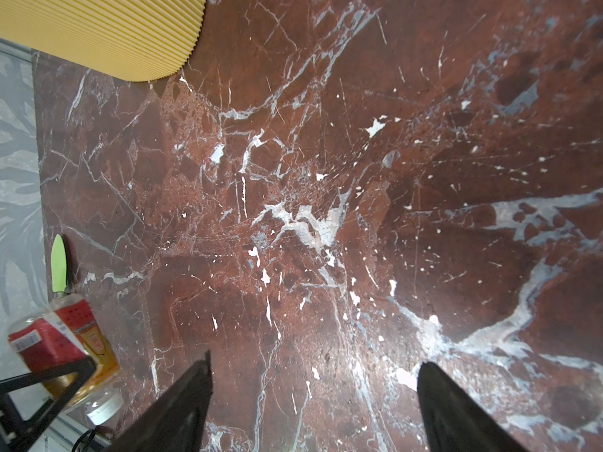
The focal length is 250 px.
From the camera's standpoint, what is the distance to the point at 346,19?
0.180 metres

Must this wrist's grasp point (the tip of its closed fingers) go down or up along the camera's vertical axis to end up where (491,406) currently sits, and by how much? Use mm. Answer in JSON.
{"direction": "down", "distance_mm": 42}

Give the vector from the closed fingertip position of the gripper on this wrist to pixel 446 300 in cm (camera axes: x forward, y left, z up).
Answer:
(5.4, -8.4, 1.0)

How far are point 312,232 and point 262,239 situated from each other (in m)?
0.051

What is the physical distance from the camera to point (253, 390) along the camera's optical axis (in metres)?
0.233

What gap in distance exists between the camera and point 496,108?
5.27 inches

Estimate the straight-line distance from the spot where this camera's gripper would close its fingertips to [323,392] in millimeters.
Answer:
122

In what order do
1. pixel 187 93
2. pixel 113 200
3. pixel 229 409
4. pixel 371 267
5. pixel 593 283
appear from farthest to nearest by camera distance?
pixel 113 200, pixel 187 93, pixel 229 409, pixel 371 267, pixel 593 283

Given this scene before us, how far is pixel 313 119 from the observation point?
0.643 feet

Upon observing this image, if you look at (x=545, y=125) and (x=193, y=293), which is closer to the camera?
(x=545, y=125)

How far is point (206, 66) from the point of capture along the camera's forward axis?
10.31 inches

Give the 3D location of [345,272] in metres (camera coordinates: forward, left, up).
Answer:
(0.183, -0.032, -0.031)

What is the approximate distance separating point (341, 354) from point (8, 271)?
0.742 meters

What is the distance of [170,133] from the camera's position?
297 mm

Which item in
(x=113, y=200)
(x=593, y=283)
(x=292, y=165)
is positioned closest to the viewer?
(x=593, y=283)

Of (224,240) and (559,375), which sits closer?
(559,375)

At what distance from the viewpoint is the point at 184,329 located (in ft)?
0.947

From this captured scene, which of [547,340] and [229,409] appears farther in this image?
[229,409]

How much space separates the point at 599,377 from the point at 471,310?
0.055m

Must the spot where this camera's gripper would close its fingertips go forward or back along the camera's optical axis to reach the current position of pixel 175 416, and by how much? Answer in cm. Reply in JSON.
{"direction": "back", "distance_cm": 2.3}

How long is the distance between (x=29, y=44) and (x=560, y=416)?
1.572ft

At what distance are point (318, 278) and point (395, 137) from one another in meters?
0.108

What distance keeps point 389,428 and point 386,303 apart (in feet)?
0.257

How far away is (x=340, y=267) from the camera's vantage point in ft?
0.607

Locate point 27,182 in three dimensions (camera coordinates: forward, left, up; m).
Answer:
(0.595, 0.613, 0.092)

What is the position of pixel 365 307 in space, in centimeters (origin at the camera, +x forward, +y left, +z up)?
(17.5, -4.5, -5.3)

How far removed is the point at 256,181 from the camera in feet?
0.748
